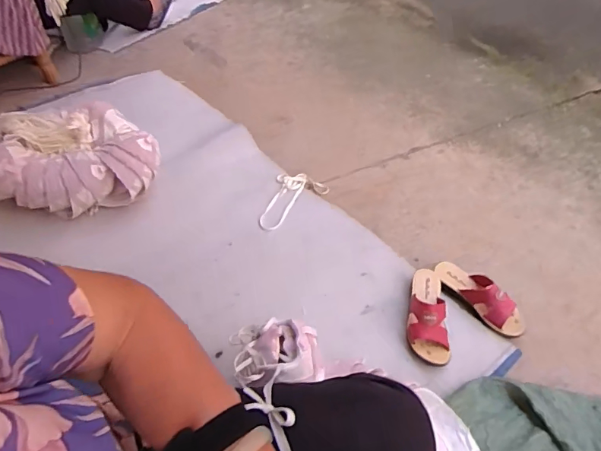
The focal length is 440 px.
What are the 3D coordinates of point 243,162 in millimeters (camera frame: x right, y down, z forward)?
(-171, -189, 1335)

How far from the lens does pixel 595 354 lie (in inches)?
38.44

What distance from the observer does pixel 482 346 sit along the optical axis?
964 mm

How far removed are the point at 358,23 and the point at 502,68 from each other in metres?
0.68

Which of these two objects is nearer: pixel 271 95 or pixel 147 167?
pixel 147 167

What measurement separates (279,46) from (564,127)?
115.0cm

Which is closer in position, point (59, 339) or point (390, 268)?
point (59, 339)

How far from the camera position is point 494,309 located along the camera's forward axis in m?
0.99

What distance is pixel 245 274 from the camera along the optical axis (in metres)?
1.09

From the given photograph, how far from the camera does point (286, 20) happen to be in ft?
6.73

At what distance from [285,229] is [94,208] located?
0.51m

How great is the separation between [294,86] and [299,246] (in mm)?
795

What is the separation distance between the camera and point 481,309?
1003 mm

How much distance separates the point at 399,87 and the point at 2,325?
1648 mm

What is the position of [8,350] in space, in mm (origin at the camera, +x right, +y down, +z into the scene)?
(-150, 64, 226)

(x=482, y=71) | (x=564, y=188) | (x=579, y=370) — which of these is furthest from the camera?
(x=482, y=71)

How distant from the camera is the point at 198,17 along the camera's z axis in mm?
2037

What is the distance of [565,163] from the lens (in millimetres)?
1416

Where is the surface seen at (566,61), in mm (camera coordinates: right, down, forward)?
(1114, -684, 1876)

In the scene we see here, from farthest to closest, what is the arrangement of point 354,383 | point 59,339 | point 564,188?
1. point 564,188
2. point 354,383
3. point 59,339

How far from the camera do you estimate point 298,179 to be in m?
1.31

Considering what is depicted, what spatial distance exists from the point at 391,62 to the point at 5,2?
135.0 centimetres

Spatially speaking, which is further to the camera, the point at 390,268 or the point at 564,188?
the point at 564,188
